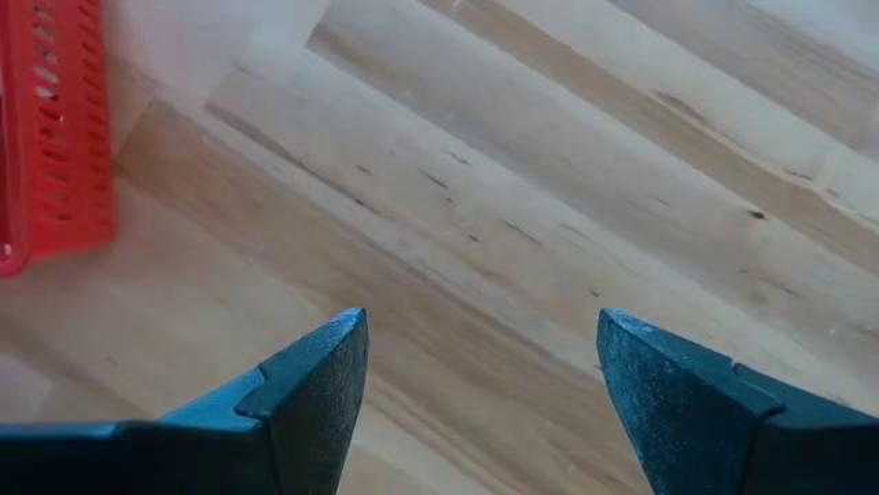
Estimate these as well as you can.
Report the horizontal and vertical correction that brings the gripper in line with the red basket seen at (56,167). In cm, please.
Needs 14.4 centimetres to the left and 2.9 centimetres up to point at the red basket.
How far does the arm still need to advance before the fingertips are even with the red basket? In cm, please.
Roughly 5.4 centimetres.
